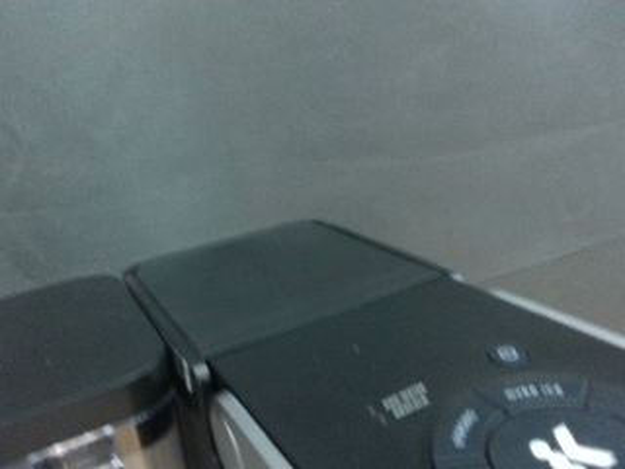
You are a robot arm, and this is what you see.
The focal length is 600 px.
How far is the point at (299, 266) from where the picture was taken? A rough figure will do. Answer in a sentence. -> The distance from the camera to the point at (299, 266) is 0.29 meters.
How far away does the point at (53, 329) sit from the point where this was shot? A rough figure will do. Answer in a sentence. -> The camera sees the point at (53, 329) at a depth of 0.25 meters.
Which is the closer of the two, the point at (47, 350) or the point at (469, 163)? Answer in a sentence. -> The point at (47, 350) and the point at (469, 163) differ in depth, and the closer of them is the point at (47, 350).
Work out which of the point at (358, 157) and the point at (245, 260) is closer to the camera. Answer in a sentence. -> Between the point at (358, 157) and the point at (245, 260), the one that comes first in depth is the point at (245, 260).
